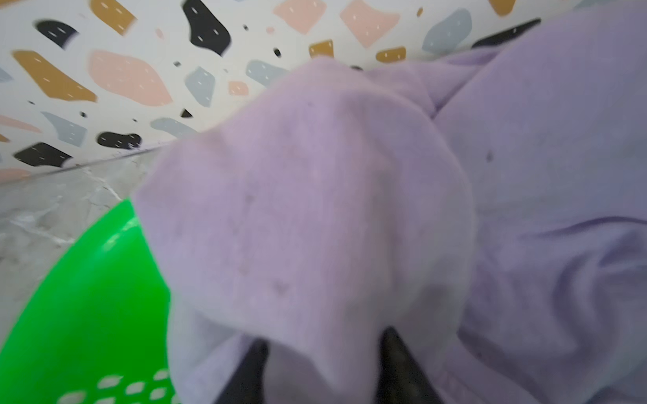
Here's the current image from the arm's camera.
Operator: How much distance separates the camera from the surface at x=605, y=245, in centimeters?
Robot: 12.8
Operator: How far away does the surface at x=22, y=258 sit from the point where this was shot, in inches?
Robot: 9.8
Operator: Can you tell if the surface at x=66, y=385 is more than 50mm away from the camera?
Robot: yes
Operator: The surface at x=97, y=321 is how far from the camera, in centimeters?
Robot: 10.9
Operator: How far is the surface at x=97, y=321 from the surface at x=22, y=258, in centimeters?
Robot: 23.3
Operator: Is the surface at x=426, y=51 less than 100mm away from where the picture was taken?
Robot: no
